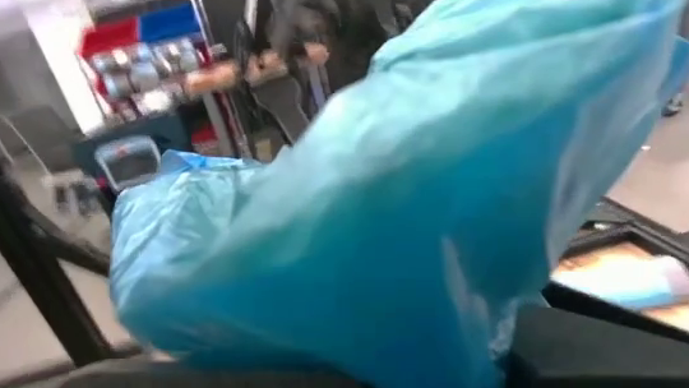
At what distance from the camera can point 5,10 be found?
12.303 ft

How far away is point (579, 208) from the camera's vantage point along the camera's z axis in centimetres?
6.7

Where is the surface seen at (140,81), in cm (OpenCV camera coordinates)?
(-115.5, -64.1, 231.6)

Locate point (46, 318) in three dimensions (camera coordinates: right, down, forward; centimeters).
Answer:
(-35.7, 14.9, 47.8)

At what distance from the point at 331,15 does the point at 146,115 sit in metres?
2.25

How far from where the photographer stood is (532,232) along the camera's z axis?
6.0 cm

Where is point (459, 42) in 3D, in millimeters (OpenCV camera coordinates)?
(18, -24, 67)

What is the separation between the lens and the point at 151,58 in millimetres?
2328

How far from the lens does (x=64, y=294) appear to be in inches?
18.68

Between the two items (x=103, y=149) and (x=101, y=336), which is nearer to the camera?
(x=101, y=336)

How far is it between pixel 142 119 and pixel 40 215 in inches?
78.23

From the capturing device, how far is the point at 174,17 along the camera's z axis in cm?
376.0

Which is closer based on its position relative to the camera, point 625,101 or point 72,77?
point 625,101

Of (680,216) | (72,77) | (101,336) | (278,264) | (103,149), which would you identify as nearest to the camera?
(278,264)

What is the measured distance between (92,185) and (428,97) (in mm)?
2719

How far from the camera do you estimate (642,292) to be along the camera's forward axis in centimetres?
45.6

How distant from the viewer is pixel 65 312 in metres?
0.48

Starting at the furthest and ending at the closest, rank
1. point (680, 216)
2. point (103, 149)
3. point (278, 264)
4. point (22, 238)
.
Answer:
point (103, 149), point (680, 216), point (22, 238), point (278, 264)

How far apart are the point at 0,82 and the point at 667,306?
191.08 inches

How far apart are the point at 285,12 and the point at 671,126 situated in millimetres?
3395

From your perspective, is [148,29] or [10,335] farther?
[148,29]

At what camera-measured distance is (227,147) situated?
2.50 m

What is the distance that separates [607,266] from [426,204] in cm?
58.7
